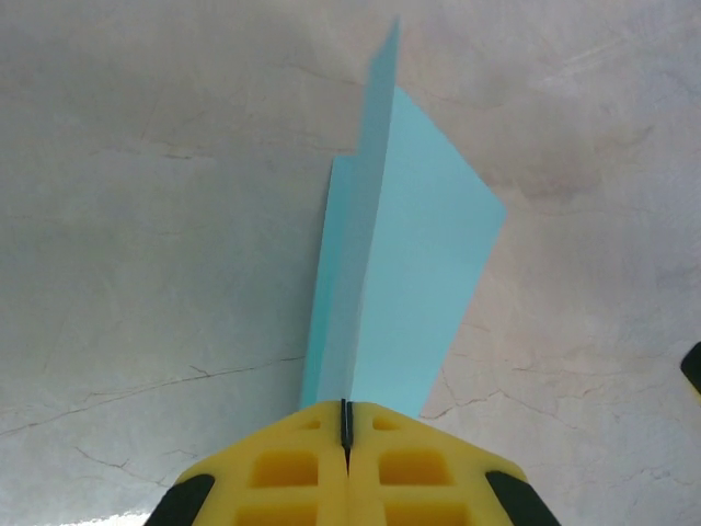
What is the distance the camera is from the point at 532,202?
0.866ft

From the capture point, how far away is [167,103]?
151 mm

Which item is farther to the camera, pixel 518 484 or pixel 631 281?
pixel 631 281

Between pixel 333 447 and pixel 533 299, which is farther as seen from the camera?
pixel 533 299

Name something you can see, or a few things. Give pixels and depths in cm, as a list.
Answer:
- turquoise paper plane (400, 275): 20.8 cm

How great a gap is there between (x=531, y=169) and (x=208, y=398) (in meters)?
0.223

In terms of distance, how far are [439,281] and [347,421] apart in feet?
0.501

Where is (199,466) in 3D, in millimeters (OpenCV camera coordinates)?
(-22, 31, 66)

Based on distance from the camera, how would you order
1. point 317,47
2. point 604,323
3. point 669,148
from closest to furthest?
point 317,47, point 604,323, point 669,148

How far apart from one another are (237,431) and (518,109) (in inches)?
9.17

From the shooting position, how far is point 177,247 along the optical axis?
0.503 feet

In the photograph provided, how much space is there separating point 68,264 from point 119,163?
3.7 centimetres

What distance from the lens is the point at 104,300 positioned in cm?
14.1

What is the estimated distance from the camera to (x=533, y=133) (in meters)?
0.264

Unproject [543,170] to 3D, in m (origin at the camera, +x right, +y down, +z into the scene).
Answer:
(0.126, -0.059, 0.269)

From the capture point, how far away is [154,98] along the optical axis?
14.9 cm

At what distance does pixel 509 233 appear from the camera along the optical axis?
0.828 feet

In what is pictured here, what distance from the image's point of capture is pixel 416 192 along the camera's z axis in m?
0.213
